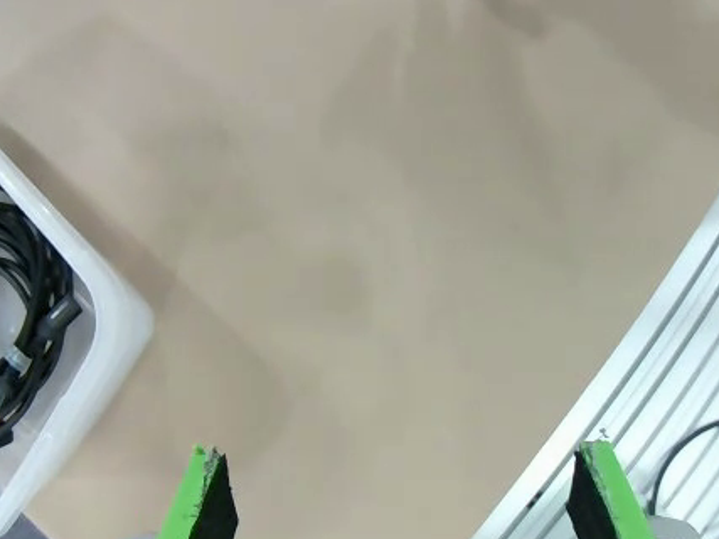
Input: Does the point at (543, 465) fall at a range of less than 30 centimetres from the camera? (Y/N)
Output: N.
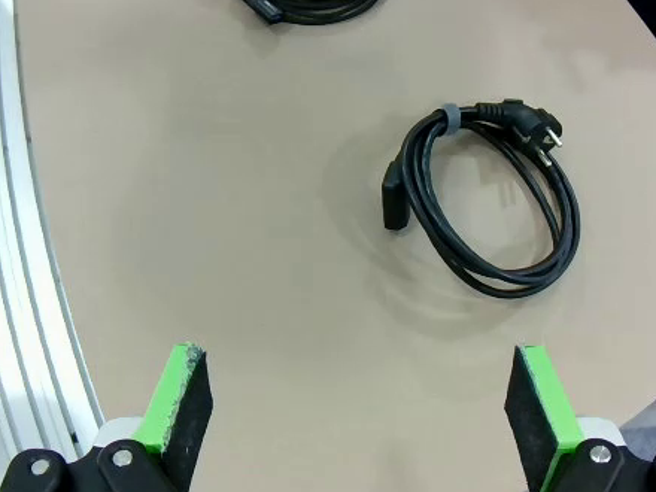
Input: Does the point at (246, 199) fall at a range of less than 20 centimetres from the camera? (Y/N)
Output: N.
